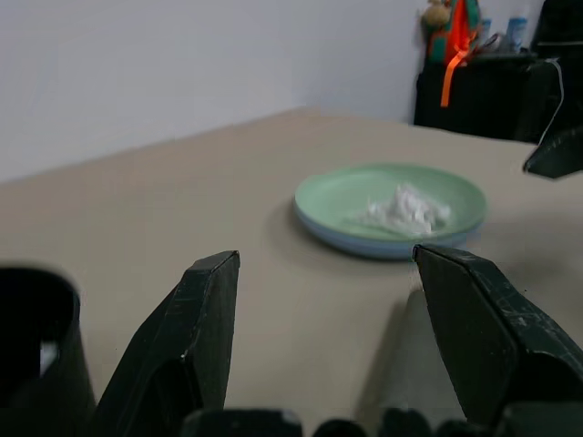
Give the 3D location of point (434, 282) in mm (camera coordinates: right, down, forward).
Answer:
(37, 16, 94)

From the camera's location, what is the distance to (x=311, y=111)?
3.033 ft

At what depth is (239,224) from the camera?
0.41 meters

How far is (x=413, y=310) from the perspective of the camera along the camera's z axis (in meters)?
0.24

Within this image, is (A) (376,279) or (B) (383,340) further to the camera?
(A) (376,279)

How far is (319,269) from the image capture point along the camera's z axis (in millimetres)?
322

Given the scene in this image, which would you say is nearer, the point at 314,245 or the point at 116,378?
the point at 116,378

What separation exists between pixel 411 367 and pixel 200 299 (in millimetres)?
171

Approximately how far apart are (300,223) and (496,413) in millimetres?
335

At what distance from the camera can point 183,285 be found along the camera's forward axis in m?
0.07

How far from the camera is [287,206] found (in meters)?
0.44

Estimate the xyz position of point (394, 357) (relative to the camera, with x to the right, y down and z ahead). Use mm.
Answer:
(61, 82, 213)

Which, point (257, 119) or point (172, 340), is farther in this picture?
point (257, 119)

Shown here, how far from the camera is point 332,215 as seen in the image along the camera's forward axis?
0.40m

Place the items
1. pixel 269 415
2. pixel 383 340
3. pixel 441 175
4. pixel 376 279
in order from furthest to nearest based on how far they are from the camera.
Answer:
pixel 441 175 > pixel 376 279 > pixel 383 340 > pixel 269 415

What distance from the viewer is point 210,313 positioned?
0.07 metres

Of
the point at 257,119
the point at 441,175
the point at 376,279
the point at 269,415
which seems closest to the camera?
the point at 269,415

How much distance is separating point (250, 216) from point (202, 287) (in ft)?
1.15

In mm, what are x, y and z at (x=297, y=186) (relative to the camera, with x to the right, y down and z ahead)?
(7, -47, 495)

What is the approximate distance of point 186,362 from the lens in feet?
0.19

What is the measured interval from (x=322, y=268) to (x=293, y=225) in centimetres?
8.6

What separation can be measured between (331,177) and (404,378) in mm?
313
